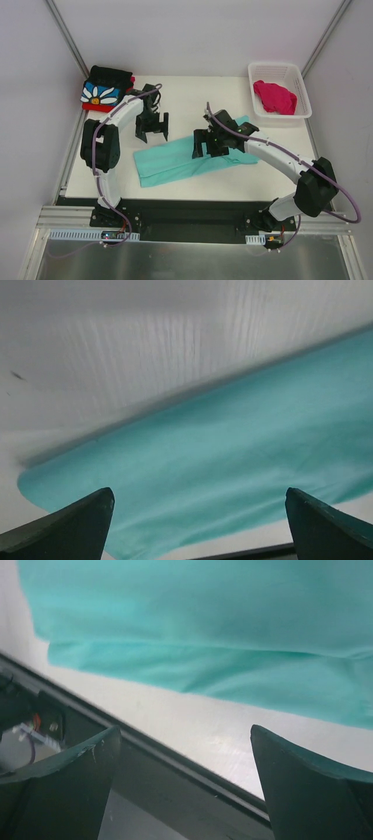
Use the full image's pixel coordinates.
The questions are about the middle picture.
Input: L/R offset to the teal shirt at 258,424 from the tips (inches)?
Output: Best guess: 1.6in right.
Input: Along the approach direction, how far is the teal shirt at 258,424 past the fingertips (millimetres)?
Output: 66mm in the pointing direction.
